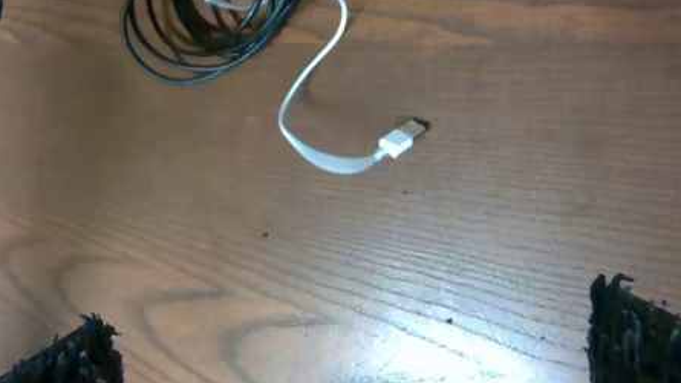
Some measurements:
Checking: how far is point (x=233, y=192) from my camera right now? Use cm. Estimated at 36.0 cm.
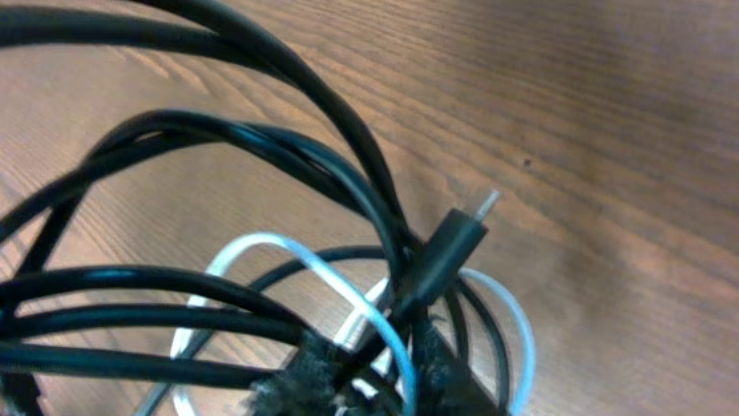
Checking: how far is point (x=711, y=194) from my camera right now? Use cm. Estimated at 23.5 cm.
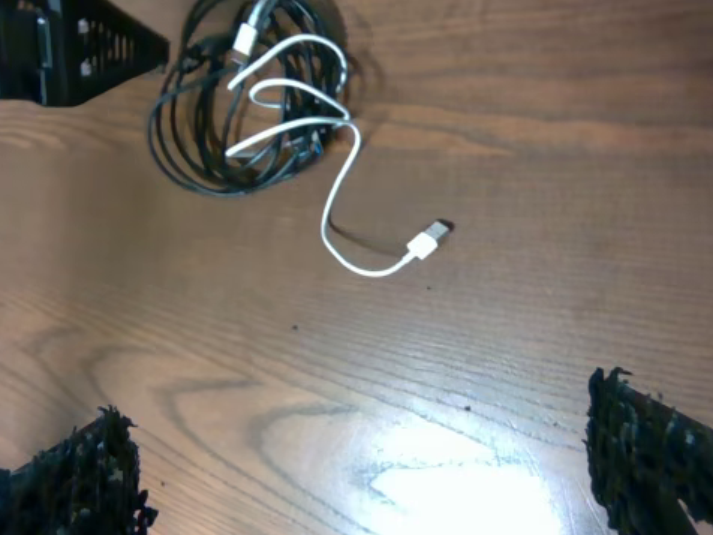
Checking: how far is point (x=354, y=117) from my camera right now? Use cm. Estimated at 34.8 cm.
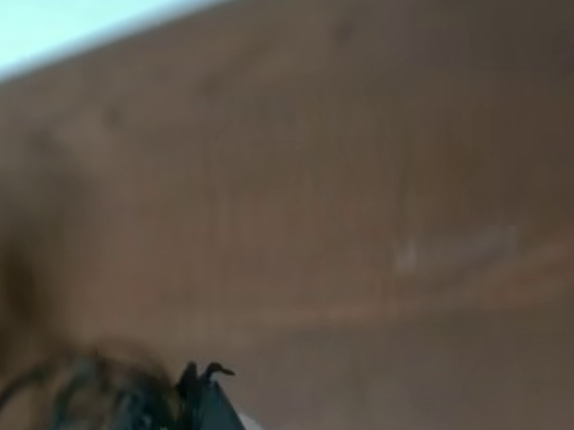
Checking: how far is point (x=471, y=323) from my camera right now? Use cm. Estimated at 50.0 cm.
